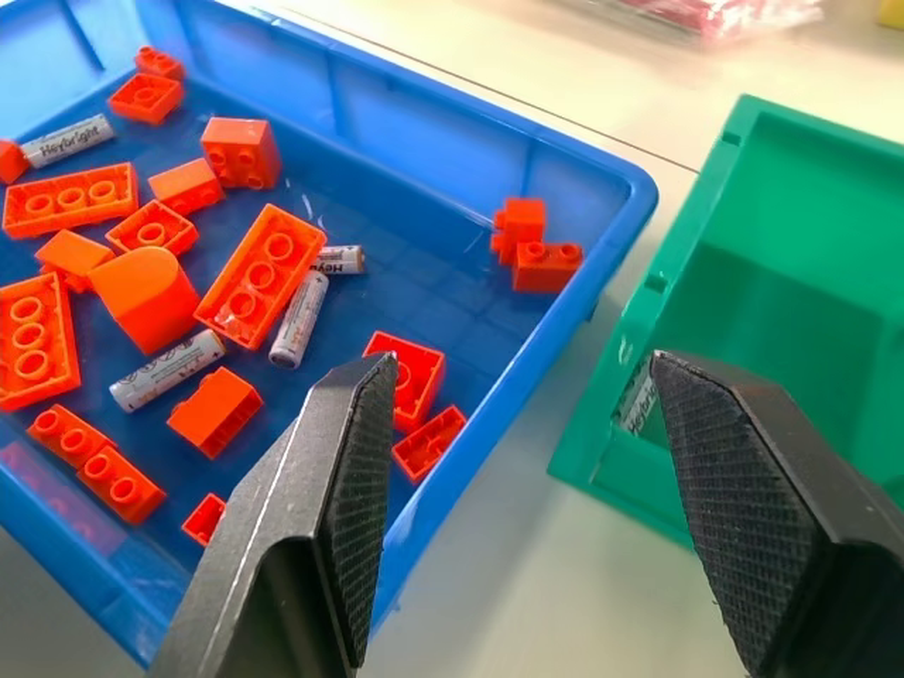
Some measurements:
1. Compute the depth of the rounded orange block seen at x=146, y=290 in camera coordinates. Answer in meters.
0.222 meters
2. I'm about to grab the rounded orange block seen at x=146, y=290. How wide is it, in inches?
1.2 inches
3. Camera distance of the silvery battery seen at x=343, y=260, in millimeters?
255 millimeters
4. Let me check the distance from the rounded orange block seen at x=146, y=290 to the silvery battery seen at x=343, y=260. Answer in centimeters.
8.2 centimeters
